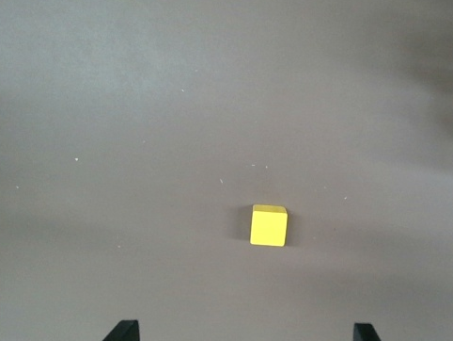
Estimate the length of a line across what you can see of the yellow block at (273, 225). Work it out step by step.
Actual span ≈ 4.8 cm
Opposite edges: (252, 224), (286, 226)
Span in the image = √((286 - 252)² + (226 - 224)²) = 34 px
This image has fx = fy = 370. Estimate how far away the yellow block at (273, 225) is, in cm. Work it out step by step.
Distance = focal length · actual span / span in the image = 370 · 4.8 / 34 = 52.2 cm
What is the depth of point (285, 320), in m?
0.603
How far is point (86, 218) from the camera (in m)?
0.563
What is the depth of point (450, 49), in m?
0.527
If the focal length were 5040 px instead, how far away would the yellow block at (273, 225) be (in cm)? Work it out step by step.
Distance = focal length · actual span / span in the image = 5040 · 4.8 / 34 = 711.5 cm
